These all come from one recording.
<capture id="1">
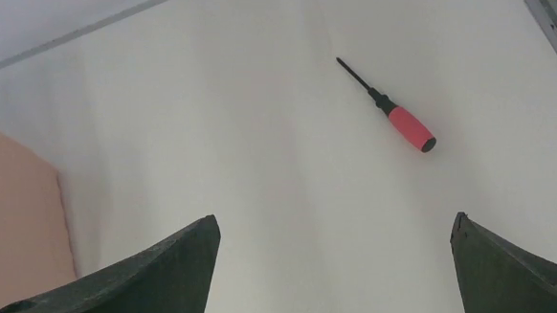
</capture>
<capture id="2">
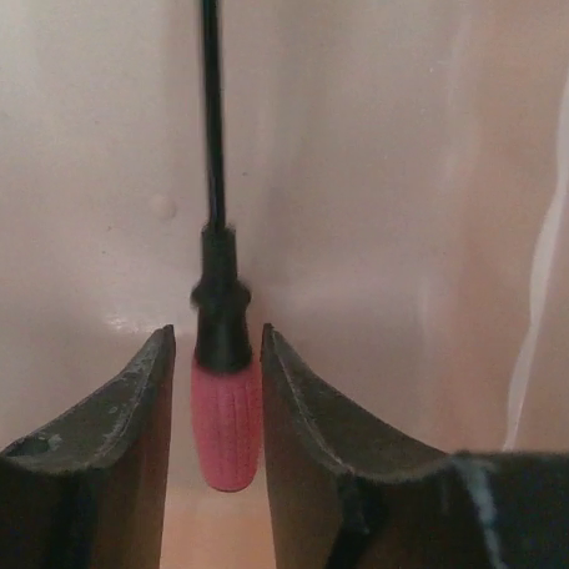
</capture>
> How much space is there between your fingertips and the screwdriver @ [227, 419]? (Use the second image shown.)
2.2 centimetres
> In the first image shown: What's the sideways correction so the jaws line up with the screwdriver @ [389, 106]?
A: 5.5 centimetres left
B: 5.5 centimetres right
B
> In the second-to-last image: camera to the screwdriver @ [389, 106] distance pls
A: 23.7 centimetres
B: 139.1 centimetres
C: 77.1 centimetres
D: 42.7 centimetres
D
